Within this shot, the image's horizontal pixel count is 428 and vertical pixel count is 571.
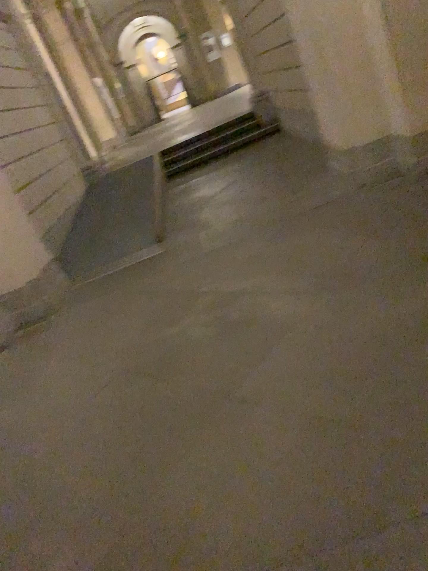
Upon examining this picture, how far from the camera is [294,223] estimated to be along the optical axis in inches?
145

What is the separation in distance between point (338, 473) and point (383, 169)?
9.00ft

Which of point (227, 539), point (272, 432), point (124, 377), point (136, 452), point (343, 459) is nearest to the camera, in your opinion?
point (227, 539)

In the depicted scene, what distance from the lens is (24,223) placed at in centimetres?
399

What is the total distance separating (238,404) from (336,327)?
0.60 m

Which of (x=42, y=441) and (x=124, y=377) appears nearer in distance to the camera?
(x=42, y=441)

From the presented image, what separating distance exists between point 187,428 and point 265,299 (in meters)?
1.02

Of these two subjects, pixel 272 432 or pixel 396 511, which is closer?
pixel 396 511

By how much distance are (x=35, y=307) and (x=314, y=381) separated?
9.27 ft

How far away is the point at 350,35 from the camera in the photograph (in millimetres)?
3287

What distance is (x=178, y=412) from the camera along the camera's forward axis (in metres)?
2.09

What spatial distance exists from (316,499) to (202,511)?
387 millimetres

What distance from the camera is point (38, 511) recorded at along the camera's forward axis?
1882 millimetres

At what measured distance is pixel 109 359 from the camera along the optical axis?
2.84 meters

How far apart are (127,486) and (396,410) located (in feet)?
3.41

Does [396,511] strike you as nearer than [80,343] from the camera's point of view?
Yes

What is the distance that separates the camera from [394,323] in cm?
207

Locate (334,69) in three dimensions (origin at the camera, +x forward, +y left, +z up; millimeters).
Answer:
(3451, -887, 1533)

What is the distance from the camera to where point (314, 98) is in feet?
12.3

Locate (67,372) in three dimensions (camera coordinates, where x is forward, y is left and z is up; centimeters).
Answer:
(290, 89, -57)

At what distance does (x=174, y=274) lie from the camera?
3.74 meters

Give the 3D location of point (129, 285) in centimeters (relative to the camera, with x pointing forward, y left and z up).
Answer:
(391, 69, -5)

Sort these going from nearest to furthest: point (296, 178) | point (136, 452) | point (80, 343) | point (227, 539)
1. point (227, 539)
2. point (136, 452)
3. point (80, 343)
4. point (296, 178)
